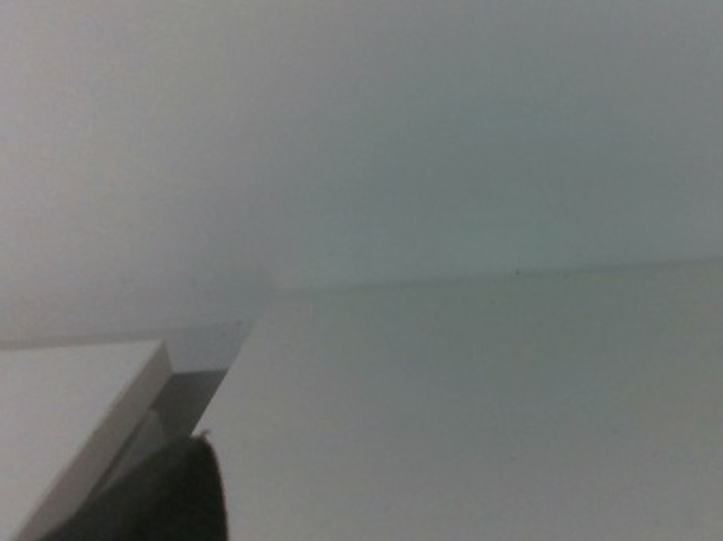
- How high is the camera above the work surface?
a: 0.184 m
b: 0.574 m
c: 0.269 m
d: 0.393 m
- c
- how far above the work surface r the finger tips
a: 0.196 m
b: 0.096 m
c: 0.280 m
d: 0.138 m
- a
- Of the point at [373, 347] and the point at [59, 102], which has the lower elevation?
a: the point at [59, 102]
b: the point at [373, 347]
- b
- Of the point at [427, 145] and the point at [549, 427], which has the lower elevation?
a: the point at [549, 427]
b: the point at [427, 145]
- a
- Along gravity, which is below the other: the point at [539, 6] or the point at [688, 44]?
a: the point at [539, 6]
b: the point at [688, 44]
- b
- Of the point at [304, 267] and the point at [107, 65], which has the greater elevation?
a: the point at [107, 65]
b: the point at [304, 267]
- a
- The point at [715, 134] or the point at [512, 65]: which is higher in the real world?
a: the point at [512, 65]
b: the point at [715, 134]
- a
